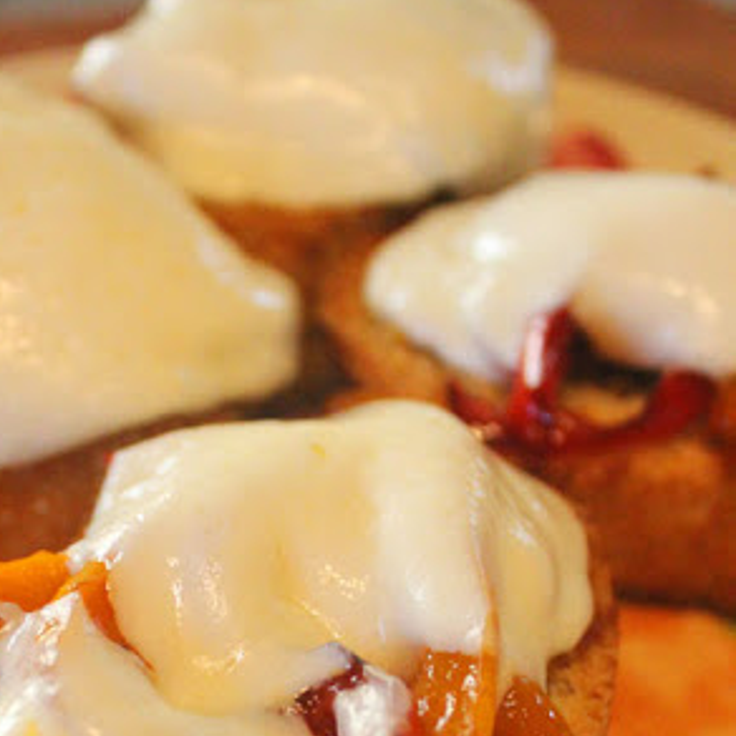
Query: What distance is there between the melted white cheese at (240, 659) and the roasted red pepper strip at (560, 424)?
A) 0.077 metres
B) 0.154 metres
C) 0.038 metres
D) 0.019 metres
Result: A
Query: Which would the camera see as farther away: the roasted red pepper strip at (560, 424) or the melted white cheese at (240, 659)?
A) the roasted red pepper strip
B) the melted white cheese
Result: A
